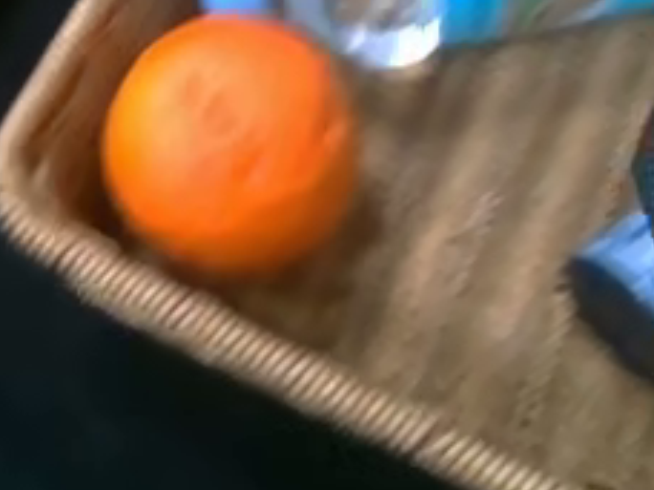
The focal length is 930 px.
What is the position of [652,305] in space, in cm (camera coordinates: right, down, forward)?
(8.0, 1.4, 24.2)

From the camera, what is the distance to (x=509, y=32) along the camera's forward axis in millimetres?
288

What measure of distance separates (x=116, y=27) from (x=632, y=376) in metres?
0.180

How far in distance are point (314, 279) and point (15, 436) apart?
0.105m

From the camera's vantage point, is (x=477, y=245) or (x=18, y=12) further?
(x=18, y=12)

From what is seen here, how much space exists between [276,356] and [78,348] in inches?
3.85

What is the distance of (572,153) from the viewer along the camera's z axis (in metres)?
0.302

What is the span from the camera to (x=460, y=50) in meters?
0.312

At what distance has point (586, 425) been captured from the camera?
0.280 meters

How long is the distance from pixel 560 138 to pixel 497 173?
23 mm

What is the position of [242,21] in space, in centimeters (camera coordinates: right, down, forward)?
(-2.3, -6.0, 24.5)

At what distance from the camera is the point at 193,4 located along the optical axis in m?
0.292

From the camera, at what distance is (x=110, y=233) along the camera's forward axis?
282mm

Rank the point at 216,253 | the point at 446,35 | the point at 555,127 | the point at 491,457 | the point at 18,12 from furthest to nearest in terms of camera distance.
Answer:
the point at 18,12, the point at 555,127, the point at 446,35, the point at 216,253, the point at 491,457

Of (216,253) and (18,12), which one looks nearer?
(216,253)

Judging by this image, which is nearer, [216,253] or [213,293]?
[216,253]

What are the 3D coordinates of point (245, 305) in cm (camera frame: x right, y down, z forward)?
(-2.6, 1.8, 29.1)

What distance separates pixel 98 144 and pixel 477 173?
11.9cm

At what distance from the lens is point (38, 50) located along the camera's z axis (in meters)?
0.324

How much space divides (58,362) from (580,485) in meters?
0.160

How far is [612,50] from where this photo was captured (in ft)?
1.019

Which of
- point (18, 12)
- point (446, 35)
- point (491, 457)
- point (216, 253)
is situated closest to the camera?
point (491, 457)

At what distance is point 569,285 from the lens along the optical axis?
268mm
